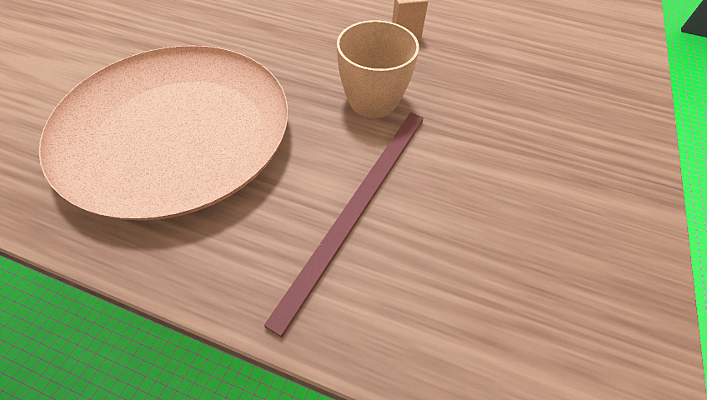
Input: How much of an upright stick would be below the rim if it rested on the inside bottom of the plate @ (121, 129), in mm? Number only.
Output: 25
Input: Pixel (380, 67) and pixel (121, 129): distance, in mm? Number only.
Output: 271
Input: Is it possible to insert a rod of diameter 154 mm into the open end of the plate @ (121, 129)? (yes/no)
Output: yes
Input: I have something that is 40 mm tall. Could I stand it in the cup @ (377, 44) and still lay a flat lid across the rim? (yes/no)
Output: yes
